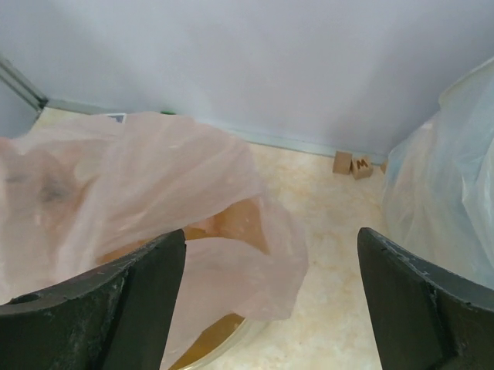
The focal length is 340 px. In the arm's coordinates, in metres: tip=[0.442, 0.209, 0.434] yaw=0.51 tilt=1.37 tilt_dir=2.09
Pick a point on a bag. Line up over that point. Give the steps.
Bag: pixel (478, 211)
Spot straight below the gripper: (294, 330)
Error right in the picture: about 0.116 m
Error up in the picture: about 0.025 m
Picture right, in the arm's axes = (cos(yaw), sin(yaw)) = (cos(0.51), sin(0.51)) = (0.873, 0.488)
Picture up, in the arm's axes = (-sin(yaw), cos(yaw)) = (-0.488, 0.873)
Move = error right * picture right + error up * picture up = 0.116 * (0.873, 0.488) + 0.025 * (-0.488, 0.873) = (0.089, 0.078) m
Goal = tip + move = (0.442, 0.209) + (0.089, 0.078) = (0.531, 0.287) m
Length of the move = sqrt(0.089^2 + 0.078^2) = 0.118 m
Lined up to begin with (within 0.02 m)? 0.118 >= 0.02, so no
